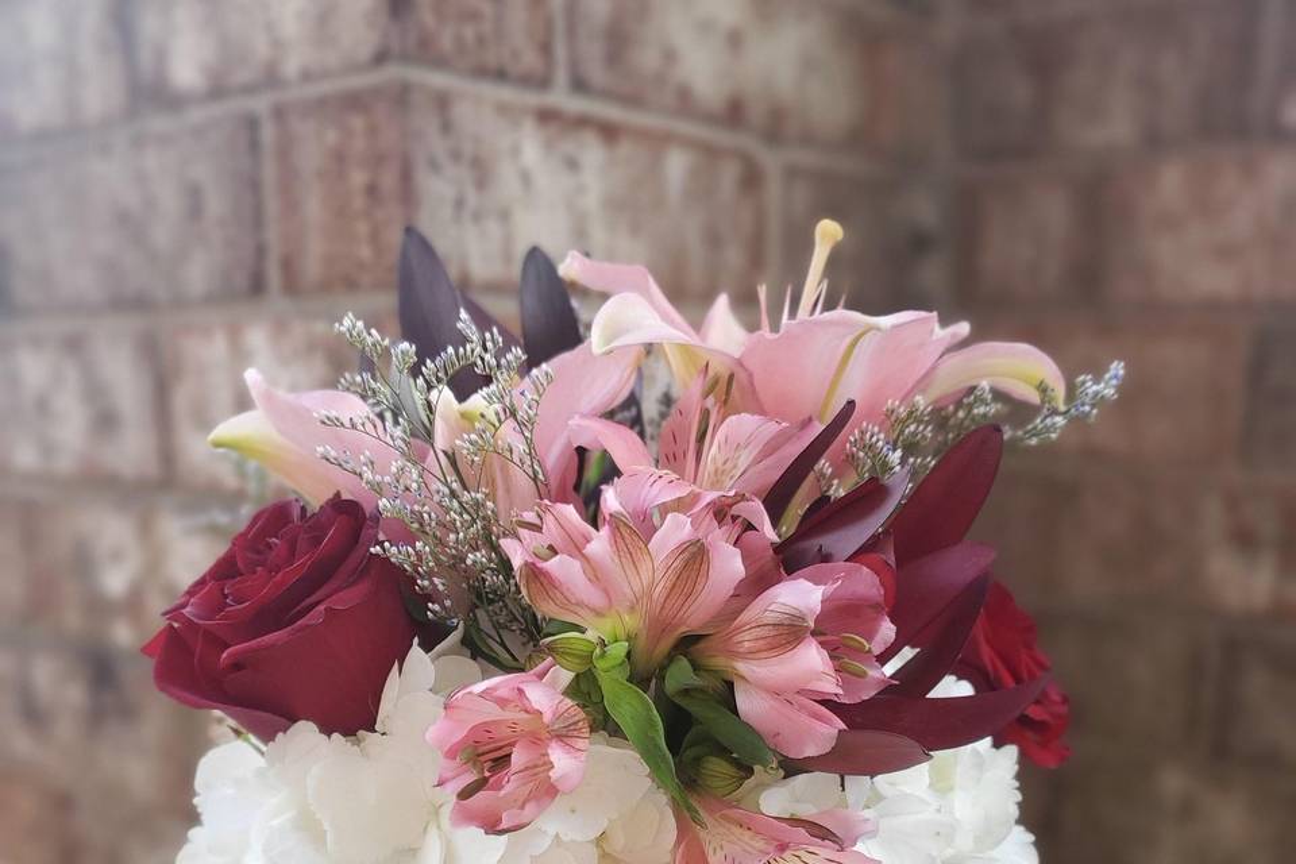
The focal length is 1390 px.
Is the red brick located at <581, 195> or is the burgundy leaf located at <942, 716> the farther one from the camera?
The red brick
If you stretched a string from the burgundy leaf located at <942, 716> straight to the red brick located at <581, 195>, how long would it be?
38.4 cm
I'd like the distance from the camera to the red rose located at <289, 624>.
43.2 cm
